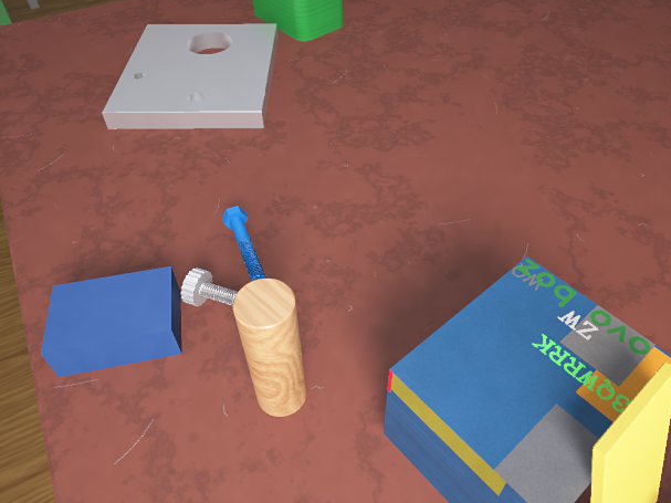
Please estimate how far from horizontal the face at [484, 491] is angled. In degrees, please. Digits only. 90
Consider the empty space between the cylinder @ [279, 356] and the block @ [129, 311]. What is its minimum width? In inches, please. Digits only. 1.7
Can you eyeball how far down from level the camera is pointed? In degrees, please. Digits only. 49
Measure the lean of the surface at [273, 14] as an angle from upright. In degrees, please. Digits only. 0
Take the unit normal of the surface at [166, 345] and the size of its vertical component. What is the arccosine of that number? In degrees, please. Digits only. 90
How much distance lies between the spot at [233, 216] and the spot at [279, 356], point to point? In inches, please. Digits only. 5.2
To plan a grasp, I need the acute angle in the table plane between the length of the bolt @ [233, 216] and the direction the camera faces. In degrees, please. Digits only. 20
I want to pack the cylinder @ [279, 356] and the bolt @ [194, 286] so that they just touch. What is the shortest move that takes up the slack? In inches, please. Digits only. 1.6
